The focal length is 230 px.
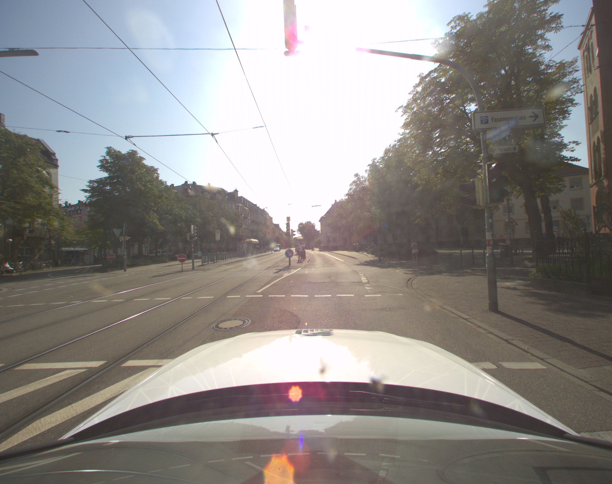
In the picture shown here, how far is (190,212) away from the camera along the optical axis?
3678 cm

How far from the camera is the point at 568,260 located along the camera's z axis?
6.57 m

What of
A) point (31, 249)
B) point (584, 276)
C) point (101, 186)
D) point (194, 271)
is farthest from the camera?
point (31, 249)

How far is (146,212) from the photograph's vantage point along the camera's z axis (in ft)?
86.3

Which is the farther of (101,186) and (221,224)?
(221,224)

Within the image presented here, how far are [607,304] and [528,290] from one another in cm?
163

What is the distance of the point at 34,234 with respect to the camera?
111 feet

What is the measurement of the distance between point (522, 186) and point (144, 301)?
1915cm

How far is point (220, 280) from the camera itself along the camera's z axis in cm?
1113

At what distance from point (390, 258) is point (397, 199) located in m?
5.69

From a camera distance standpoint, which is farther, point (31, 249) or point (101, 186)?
point (31, 249)

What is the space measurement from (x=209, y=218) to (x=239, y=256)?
13.5 meters

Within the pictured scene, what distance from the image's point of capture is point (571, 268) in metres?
5.76

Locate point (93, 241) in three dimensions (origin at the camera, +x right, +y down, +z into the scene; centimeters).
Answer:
(-3609, -11, 4014)

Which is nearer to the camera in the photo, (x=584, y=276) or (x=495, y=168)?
(x=495, y=168)

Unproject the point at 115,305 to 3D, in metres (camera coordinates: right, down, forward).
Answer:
(-5.44, 1.79, 6.74)

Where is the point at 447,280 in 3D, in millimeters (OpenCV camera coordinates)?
(5428, 1435, 8708)

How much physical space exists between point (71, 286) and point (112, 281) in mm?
1620

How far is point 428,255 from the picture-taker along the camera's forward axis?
23.2 metres

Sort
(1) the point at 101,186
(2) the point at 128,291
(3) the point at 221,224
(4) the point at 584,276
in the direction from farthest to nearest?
(3) the point at 221,224, (1) the point at 101,186, (2) the point at 128,291, (4) the point at 584,276

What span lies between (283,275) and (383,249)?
19.7 meters

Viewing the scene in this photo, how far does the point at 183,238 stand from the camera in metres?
38.2

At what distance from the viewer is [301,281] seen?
9914mm
